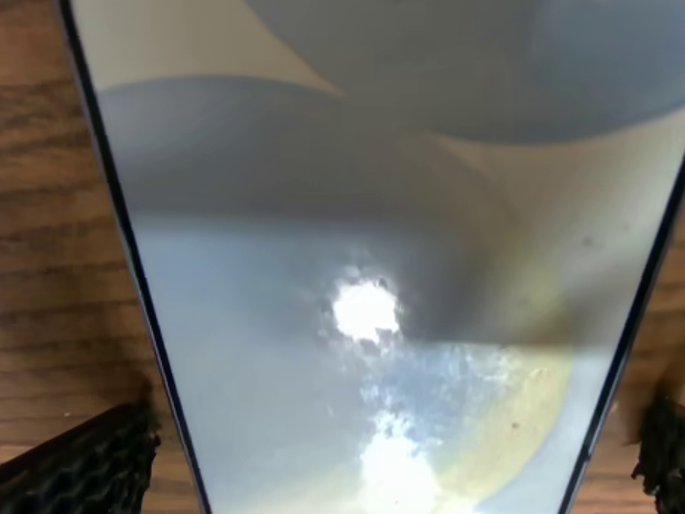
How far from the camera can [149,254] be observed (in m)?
0.078

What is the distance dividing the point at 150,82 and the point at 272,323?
3.9 cm

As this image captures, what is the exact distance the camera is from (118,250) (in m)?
0.080

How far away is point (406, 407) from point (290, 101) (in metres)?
0.057

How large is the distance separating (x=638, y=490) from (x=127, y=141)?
0.397 feet

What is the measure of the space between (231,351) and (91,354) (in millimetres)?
29

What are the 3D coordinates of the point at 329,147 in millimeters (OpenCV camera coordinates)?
(-2, -14, 65)

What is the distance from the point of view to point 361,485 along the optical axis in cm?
9.9

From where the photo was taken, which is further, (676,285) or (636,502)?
(636,502)

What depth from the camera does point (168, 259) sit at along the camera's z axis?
7.7cm

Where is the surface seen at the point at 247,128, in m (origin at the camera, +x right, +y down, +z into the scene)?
(-0.012, -0.017, 0.065)

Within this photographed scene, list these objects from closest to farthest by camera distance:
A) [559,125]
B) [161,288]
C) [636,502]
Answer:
[559,125]
[161,288]
[636,502]

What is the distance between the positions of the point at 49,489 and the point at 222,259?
4.2 centimetres

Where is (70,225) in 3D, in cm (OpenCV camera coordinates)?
(-4.2, -0.5, 7.9)

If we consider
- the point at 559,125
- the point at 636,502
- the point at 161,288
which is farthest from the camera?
the point at 636,502

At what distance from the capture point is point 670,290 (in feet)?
0.244

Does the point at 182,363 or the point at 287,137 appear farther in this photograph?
the point at 182,363

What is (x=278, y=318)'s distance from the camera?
3.15 inches

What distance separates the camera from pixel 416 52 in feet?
0.188

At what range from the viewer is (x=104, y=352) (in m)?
0.093

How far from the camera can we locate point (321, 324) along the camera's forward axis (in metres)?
0.080

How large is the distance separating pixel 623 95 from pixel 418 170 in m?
0.027
